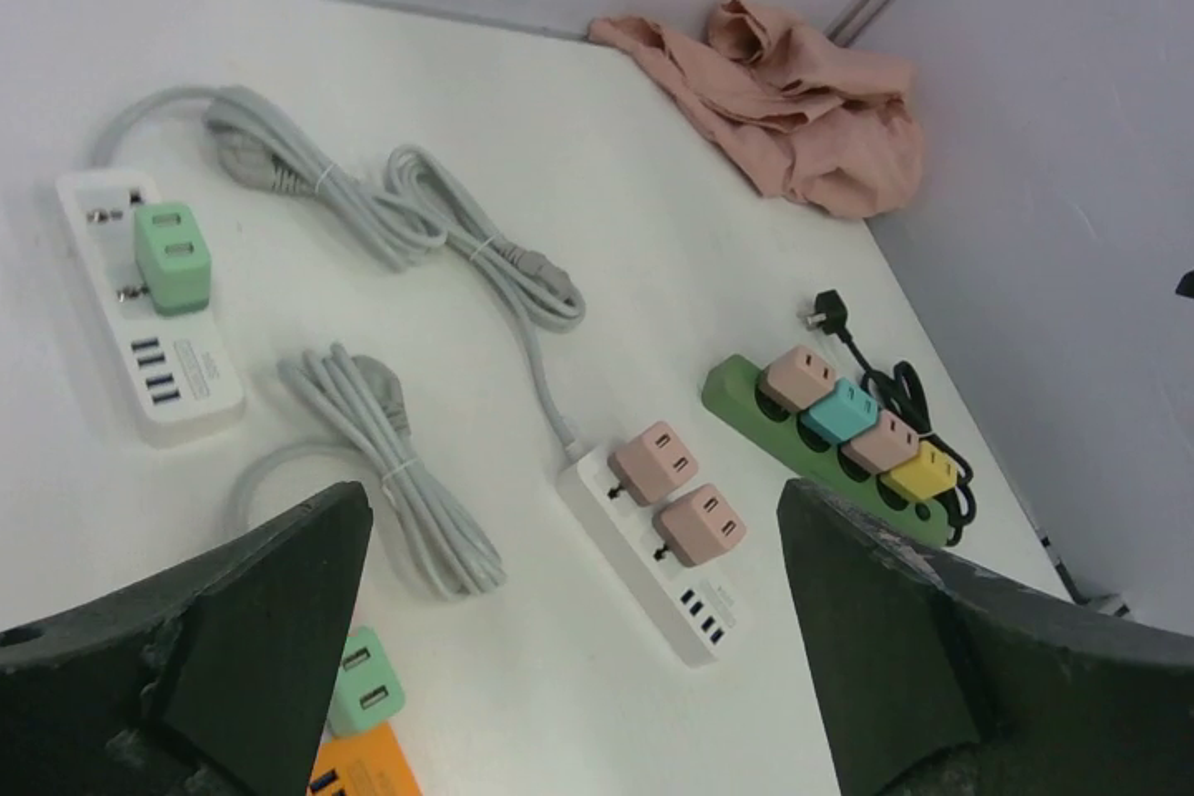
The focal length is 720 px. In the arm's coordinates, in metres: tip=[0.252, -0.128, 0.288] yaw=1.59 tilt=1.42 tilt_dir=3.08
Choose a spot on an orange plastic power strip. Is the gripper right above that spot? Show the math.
Orange plastic power strip: pixel (362, 762)
Spot straight below the gripper: (322, 678)
Offset right in the image ~ 0.019 m
Offset up in the image ~ -0.039 m
Image right, in the arm's axes = (cos(yaw), sin(yaw)) = (cos(1.59), sin(1.59)) = (-0.019, 1.000)
Image up, in the arm's axes = (-sin(yaw), cos(yaw)) = (-1.000, -0.019)
Move = offset right * image right + offset up * image up = 0.019 * (-0.019, 1.000) + (-0.039) * (-1.000, -0.019) = (0.039, 0.020) m
Goal = tip + move = (0.252, -0.128) + (0.039, 0.020) = (0.291, -0.108) m
Length of the move = sqrt(0.039**2 + 0.020**2) = 0.044 m
Lined up (within 0.02 m)? 0.044 >= 0.02, so no
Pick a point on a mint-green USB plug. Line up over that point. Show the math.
Mint-green USB plug: pixel (367, 700)
Spot straight below the gripper: (322, 678)
Offset right in the image ~ 0.008 m
Offset up in the image ~ -0.018 m
Image right, in the arm's axes = (cos(yaw), sin(yaw)) = (cos(1.59), sin(1.59)) = (-0.019, 1.000)
Image up, in the arm's axes = (-sin(yaw), cos(yaw)) = (-1.000, -0.019)
Move = offset right * image right + offset up * image up = 0.008 * (-0.019, 1.000) + (-0.018) * (-1.000, -0.019) = (0.018, 0.008) m
Goal = tip + move = (0.252, -0.128) + (0.018, 0.008) = (0.270, -0.120) m
Length of the move = sqrt(0.018**2 + 0.008**2) = 0.01970 m
Lined up before moving (within 0.02 m)? 0.01970 < 0.02, so yes
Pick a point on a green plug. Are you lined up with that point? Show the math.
Green plug: pixel (173, 252)
Spot straight below the gripper: (322, 678)
Offset right in the image ~ -0.116 m
Offset up in the image ~ 0.176 m
Image right, in the arm's axes = (cos(yaw), sin(yaw)) = (cos(1.59), sin(1.59)) = (-0.019, 1.000)
Image up, in the arm's axes = (-sin(yaw), cos(yaw)) = (-1.000, -0.019)
Move = offset right * image right + offset up * image up = -0.116 * (-0.019, 1.000) + 0.176 * (-1.000, -0.019) = (-0.174, -0.119) m
Goal = tip + move = (0.252, -0.128) + (-0.174, -0.119) = (0.078, -0.247) m
Length of the move = sqrt((-0.174)**2 + (-0.119)**2) = 0.211 m
Lined up (within 0.02 m)? 0.211 >= 0.02, so no
